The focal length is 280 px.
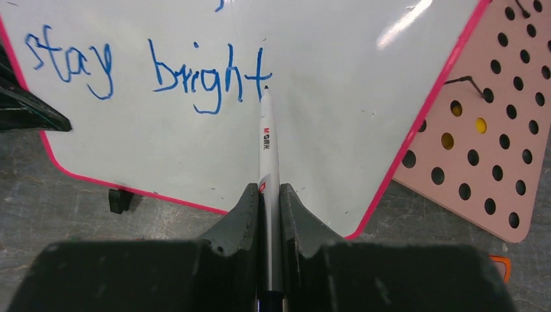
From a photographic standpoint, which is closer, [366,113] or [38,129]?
[366,113]

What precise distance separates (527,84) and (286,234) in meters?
0.449

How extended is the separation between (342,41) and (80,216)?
341mm

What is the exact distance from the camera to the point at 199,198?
0.304 metres

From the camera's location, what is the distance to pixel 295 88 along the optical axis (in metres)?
0.218

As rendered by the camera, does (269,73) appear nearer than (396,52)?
No

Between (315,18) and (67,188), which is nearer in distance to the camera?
(315,18)

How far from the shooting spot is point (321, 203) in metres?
0.278

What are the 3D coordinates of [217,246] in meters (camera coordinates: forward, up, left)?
(0.071, -0.023, 0.014)

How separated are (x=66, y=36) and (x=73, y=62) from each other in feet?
0.067

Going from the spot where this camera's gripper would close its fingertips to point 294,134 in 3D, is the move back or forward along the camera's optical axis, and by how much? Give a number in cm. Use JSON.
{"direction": "forward", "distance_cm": 9.2}

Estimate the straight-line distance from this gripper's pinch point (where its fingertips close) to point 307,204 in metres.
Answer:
0.140

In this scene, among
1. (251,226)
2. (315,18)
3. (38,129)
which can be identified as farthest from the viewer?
(38,129)

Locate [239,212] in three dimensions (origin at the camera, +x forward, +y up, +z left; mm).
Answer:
(100, -20, 12)

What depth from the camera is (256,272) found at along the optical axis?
0.097m

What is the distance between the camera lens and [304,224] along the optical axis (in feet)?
0.293

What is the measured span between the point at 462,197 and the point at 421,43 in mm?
208

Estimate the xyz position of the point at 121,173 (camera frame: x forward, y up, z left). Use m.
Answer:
(0.301, -0.018, 0.165)

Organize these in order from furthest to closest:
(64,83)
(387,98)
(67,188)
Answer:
(67,188) → (64,83) → (387,98)

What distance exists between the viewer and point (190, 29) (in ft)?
0.679

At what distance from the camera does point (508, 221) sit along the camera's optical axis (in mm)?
330

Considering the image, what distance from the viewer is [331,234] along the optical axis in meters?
0.081

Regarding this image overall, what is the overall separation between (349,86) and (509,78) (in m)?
0.287

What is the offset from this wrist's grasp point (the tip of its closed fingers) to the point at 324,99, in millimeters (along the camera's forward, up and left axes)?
(70, 62, -41)

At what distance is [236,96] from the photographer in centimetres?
23.1

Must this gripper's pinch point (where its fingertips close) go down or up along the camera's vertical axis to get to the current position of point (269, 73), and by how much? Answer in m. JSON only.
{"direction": "up", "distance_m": 0.082}
